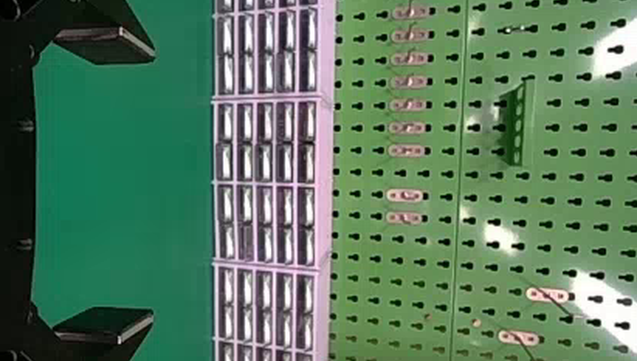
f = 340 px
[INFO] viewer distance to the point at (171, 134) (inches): 22
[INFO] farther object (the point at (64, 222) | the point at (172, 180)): point at (172, 180)
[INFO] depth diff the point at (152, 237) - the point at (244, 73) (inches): -6
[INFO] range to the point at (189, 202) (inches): 24
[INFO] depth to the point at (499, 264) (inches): 28
